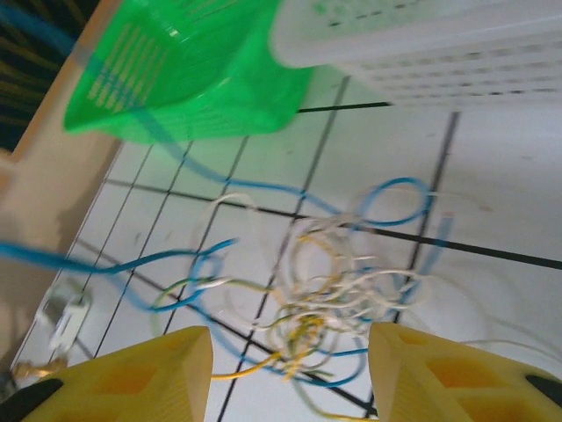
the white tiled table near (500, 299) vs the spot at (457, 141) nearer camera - the white tiled table near (500, 299)
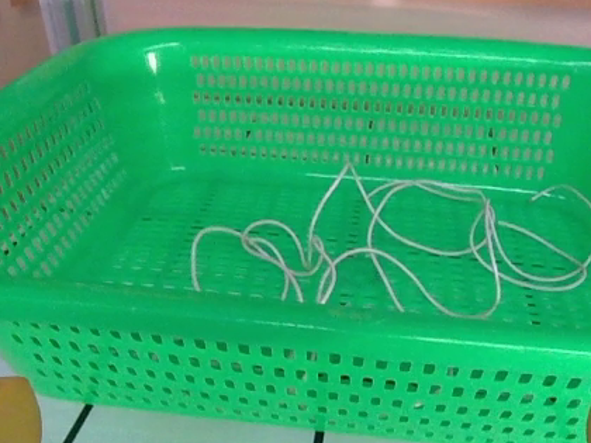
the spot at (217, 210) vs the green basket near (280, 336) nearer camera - the green basket near (280, 336)
